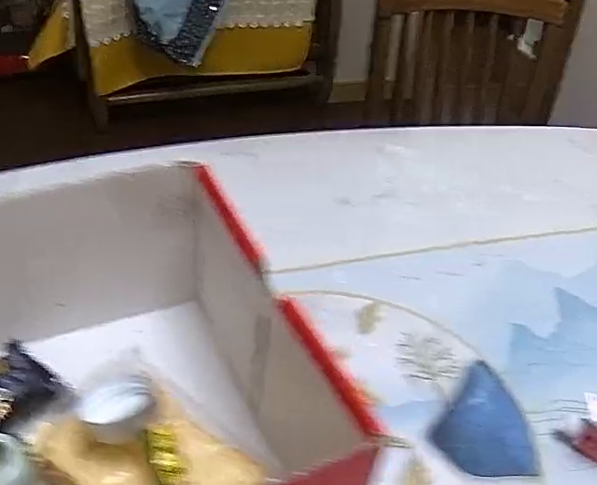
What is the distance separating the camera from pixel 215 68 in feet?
6.585

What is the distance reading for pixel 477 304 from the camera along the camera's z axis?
0.489m

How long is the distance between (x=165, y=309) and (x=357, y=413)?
21.1 centimetres

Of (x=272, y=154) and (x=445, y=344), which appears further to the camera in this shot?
(x=272, y=154)

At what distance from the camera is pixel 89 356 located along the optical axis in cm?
40.6

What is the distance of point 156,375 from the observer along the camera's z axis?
37.7cm

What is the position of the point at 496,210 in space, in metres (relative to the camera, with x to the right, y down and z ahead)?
(0.175, -0.032, 0.594)

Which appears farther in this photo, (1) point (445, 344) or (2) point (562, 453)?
(1) point (445, 344)

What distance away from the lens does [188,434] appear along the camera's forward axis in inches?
13.39

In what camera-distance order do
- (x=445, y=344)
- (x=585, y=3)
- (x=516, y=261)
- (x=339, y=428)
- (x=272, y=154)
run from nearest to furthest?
(x=339, y=428), (x=445, y=344), (x=516, y=261), (x=272, y=154), (x=585, y=3)

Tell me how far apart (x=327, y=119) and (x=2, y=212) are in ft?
6.254

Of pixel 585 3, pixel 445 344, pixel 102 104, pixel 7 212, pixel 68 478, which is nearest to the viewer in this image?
pixel 68 478

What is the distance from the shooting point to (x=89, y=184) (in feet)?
1.211

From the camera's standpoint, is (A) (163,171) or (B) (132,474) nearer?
(B) (132,474)

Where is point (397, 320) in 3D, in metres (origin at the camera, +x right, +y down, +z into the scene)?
(0.068, 0.052, 0.466)

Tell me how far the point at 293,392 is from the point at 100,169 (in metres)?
0.335

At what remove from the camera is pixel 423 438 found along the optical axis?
38.7cm

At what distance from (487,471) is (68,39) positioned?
6.106 ft

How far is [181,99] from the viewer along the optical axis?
2.217m

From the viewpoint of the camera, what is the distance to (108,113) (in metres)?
2.110

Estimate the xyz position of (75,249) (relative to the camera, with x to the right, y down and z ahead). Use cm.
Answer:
(-13.0, 0.2, 38.8)

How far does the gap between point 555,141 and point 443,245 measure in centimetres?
27.9

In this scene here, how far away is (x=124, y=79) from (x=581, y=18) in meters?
1.271
